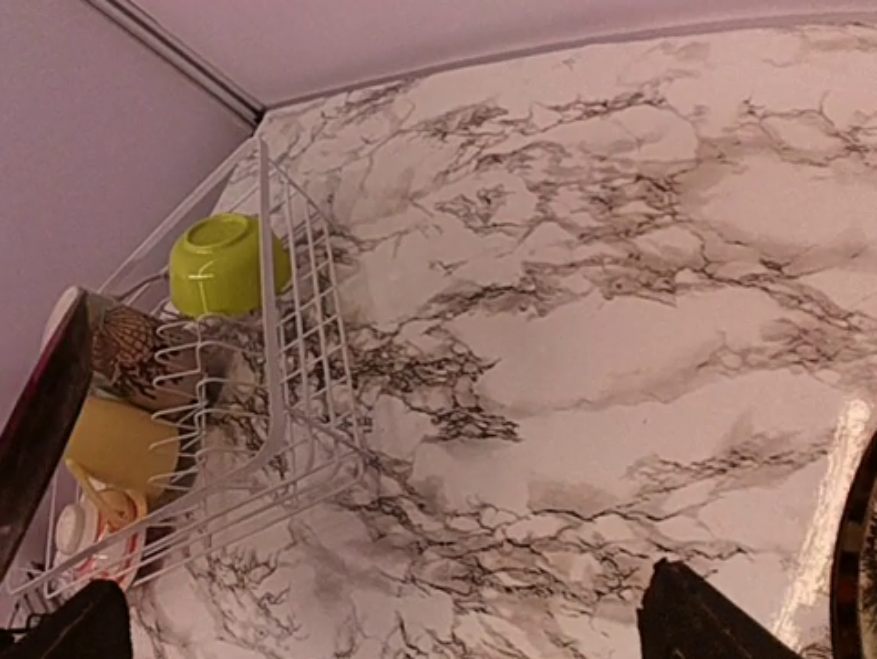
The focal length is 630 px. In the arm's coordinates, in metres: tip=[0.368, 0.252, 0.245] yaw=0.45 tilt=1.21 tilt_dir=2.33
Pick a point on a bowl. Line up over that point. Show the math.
Bowl: at (214, 267)
Going straight down, the gripper lands at: (695, 641)
Error right in the image ≈ -0.274 m
Error up in the image ≈ 0.310 m
Image right, in the arm's axes = (cos(yaw), sin(yaw)) = (cos(0.45), sin(0.45)) = (0.900, 0.435)
Image up, in the arm's axes = (-sin(yaw), cos(yaw)) = (-0.435, 0.900)
Move = error right × image right + error up × image up = -0.274 × (0.900, 0.435) + 0.310 × (-0.435, 0.900) = (-0.381, 0.160) m
Goal = tip + move = (0.368, 0.252) + (-0.381, 0.160) = (-0.013, 0.412) m
Distance to move = √((-0.381)² + 0.160²) = 0.413 m
Lined up already (within 0.02 m)? 0.413 ≥ 0.02, so no
